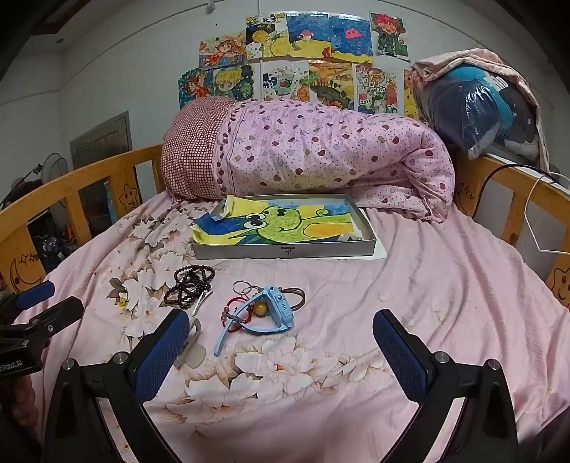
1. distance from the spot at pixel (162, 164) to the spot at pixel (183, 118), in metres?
Around 0.20 metres.
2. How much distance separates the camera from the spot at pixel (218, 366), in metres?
I'd say 0.21 metres.
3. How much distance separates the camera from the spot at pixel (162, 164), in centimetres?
The depth is 63 centimetres.
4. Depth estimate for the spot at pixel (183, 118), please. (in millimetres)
It's roughly 643 millimetres from the lens.
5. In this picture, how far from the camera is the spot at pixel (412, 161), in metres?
Roughly 0.47 metres.
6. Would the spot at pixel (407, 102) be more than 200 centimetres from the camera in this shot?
Nope.
